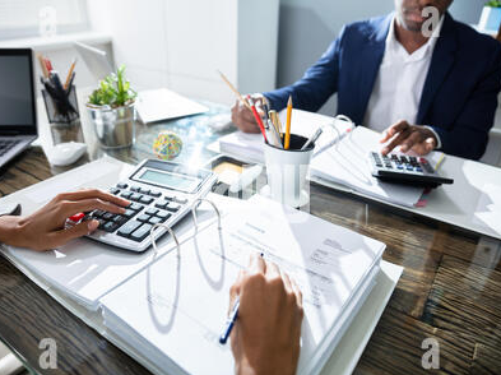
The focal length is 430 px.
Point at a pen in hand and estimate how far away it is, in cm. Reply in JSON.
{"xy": [230, 323], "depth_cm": 36.3}
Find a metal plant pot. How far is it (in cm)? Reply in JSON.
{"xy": [114, 125], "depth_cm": 73.9}
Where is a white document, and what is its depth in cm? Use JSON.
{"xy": [216, 271], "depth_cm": 42.6}
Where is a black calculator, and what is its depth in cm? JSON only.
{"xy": [151, 203], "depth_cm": 53.9}
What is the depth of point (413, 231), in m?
0.54
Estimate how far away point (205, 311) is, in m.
0.38
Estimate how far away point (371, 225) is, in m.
0.55
